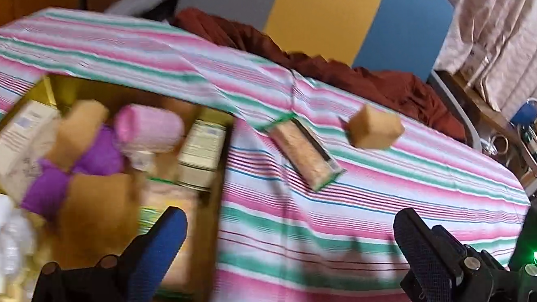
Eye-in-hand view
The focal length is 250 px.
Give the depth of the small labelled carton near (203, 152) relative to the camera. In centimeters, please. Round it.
About 21 centimeters from the camera.
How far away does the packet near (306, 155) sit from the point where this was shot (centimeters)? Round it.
Close to 29 centimeters.
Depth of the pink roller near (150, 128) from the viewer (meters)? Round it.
I'd say 0.20 meters.
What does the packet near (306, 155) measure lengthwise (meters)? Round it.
I'd say 0.10 meters.
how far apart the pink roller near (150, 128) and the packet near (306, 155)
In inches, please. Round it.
About 7 inches.
